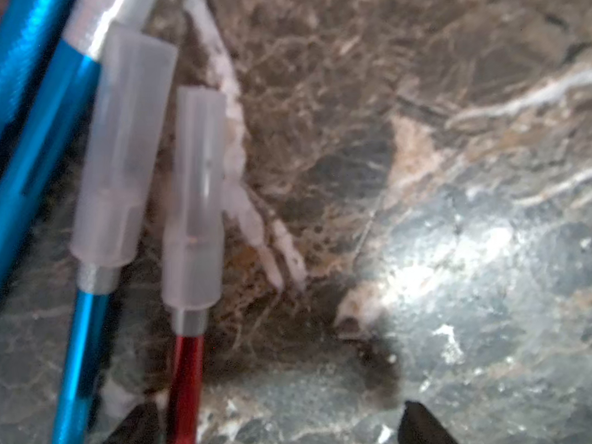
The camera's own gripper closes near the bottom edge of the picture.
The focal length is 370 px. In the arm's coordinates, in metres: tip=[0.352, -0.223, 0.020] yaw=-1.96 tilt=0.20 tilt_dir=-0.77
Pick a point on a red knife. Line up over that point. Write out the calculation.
Red knife: pixel (183, 435)
Going straight down, the gripper lands at: (275, 409)
Error right in the image ≈ -0.024 m
Error up in the image ≈ 0.000 m
Image right, in the arm's axes = (cos(yaw), sin(yaw)) = (cos(-1.96), sin(-1.96)) = (-0.379, -0.925)
Image up, in the arm's axes = (-sin(yaw), cos(yaw)) = (0.925, -0.379)
Move = error right × image right + error up × image up = -0.024 × (-0.379, -0.925) + 0.000 × (0.925, -0.379) = (0.009, 0.022) m
Target = tip + move = (0.352, -0.223) + (0.009, 0.022) = (0.361, -0.201) m
Length of the move = √(0.009² + 0.022²) = 0.024 m
Lined up before the move (within 0.02 m)? 0.024 ≥ 0.02, so no
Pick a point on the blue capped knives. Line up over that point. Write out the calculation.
Blue capped knives: pixel (9, 235)
Going straight down, the gripper lands at: (275, 409)
Error right in the image ≈ -0.054 m
Error up in the image ≈ 0.050 m
Image right, in the arm's axes = (cos(yaw), sin(yaw)) = (cos(-1.96), sin(-1.96)) = (-0.379, -0.925)
Image up, in the arm's axes = (-sin(yaw), cos(yaw)) = (0.925, -0.379)
Move = error right × image right + error up × image up = -0.054 × (-0.379, -0.925) + 0.050 × (0.925, -0.379) = (0.067, 0.031) m
Target = tip + move = (0.352, -0.223) + (0.067, 0.031) = (0.419, -0.192) m
Length of the move = √(0.067² + 0.031²) = 0.074 m
Lined up before the move (within 0.02 m)? 0.074 ≥ 0.02, so no
